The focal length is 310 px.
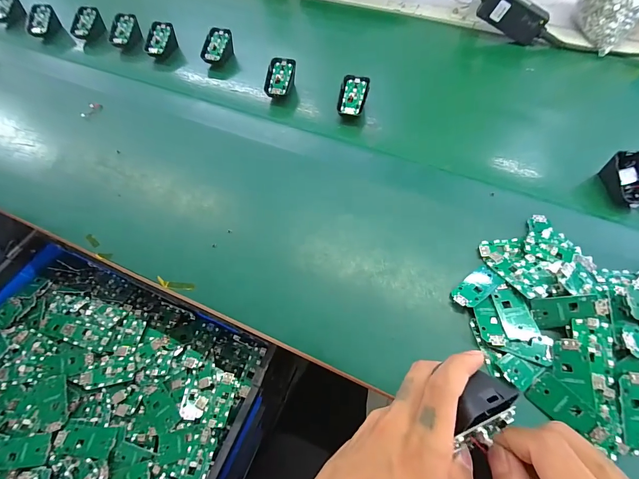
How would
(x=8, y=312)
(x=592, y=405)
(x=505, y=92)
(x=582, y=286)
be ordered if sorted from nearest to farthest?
(x=592, y=405)
(x=582, y=286)
(x=8, y=312)
(x=505, y=92)

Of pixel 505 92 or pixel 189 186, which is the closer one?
pixel 189 186

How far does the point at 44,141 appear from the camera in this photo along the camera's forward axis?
49.8 cm

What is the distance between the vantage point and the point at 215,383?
1.358 feet

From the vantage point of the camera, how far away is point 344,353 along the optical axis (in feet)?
1.10

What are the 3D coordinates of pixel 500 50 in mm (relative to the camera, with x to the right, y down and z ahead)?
(364, -380, 620)

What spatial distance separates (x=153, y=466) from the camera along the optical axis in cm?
36.6

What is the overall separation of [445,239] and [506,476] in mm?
254

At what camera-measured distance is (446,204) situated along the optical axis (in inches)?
16.11

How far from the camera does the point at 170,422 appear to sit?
0.39 m

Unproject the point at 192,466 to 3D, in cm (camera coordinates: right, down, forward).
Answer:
(-14.7, 26.3, 35.8)

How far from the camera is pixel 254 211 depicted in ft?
1.37

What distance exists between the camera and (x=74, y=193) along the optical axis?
1.460 feet

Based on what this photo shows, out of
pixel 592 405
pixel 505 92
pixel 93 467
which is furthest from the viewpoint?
pixel 505 92

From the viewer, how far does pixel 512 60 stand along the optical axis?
62.0 cm

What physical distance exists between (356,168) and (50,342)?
0.49 meters

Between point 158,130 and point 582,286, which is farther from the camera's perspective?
point 158,130

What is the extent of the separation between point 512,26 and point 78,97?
79.9 centimetres

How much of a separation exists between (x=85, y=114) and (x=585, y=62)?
2.990 ft

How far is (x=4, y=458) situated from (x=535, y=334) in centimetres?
60.7

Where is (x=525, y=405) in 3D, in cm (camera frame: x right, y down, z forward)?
(20.0, 16.1, 30.0)

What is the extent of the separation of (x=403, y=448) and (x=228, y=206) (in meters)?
0.34

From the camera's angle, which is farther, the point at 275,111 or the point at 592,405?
the point at 275,111
